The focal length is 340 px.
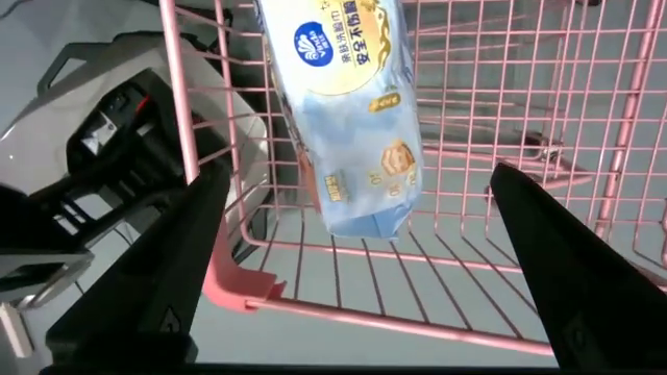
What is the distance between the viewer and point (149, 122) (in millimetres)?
774

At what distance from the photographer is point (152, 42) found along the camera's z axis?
0.714 m

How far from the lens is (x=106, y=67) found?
0.724 m

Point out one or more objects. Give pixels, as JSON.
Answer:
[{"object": "light blue pack", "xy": [349, 115]}, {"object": "cart", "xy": [235, 285]}]
